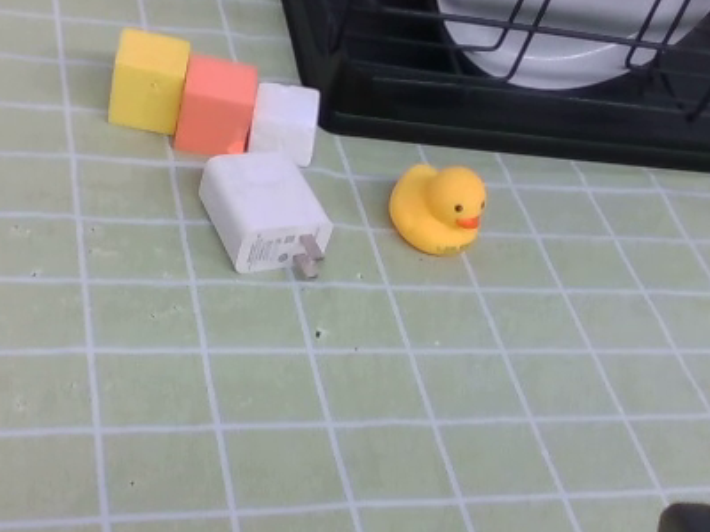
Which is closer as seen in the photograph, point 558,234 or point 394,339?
point 394,339

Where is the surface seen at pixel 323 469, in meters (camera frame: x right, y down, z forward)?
(-0.012, 0.082, 0.428)

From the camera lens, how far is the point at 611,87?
0.665 meters

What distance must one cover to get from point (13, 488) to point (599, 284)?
315 millimetres

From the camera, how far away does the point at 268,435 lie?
0.432 meters

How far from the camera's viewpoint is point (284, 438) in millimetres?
433

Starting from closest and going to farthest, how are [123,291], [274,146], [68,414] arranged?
[68,414]
[123,291]
[274,146]

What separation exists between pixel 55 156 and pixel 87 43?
9.8cm

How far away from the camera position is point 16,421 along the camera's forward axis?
0.403 metres

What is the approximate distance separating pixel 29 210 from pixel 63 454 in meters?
0.134

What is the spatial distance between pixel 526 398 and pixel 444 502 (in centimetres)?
7.7

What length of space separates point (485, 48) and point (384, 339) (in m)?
0.215

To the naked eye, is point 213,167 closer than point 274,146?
Yes

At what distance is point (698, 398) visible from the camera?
0.521 meters

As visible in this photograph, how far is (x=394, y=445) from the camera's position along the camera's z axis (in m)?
0.447

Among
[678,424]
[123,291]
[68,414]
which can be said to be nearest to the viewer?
[68,414]

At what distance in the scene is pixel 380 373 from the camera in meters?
0.473

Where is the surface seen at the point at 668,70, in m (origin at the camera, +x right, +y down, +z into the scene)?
(0.193, -0.121, 0.678)

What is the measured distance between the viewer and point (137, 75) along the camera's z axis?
526 millimetres

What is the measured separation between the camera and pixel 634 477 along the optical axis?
472 mm

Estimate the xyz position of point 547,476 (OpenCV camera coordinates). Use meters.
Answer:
(0.082, 0.090, 0.458)

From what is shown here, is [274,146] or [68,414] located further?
[274,146]

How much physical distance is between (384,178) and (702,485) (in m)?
0.221
